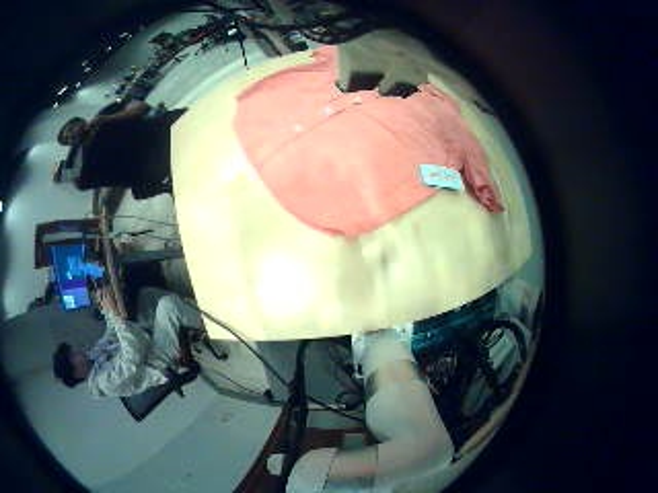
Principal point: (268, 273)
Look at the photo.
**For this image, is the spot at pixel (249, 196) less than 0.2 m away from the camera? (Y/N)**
N.

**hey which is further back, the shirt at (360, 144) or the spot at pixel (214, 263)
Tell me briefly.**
Farther: the spot at pixel (214, 263)

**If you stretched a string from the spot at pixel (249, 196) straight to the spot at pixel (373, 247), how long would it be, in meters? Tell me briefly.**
Roughly 0.248 m.

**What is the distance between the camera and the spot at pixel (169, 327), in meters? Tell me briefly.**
Maybe 0.813 m.

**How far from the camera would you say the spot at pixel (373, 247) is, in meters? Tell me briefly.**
Roughly 0.220 m.

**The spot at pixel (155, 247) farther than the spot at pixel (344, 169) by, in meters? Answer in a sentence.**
It's 1.375 m farther away.

